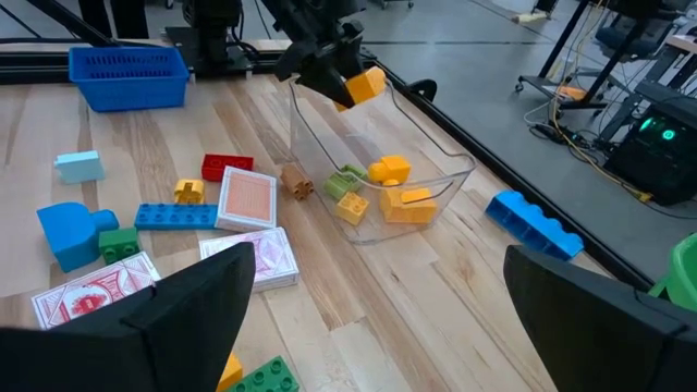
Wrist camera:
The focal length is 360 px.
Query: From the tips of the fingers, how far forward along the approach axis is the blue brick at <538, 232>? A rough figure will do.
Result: 34 centimetres
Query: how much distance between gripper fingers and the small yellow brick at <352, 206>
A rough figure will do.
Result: 30 centimetres
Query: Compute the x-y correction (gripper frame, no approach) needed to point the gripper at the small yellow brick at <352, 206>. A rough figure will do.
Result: 1 centimetre to the left, then 10 centimetres down
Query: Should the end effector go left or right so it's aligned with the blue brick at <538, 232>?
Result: Right
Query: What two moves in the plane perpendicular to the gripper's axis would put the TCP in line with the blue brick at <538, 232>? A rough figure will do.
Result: 25 centimetres right, 16 centimetres down
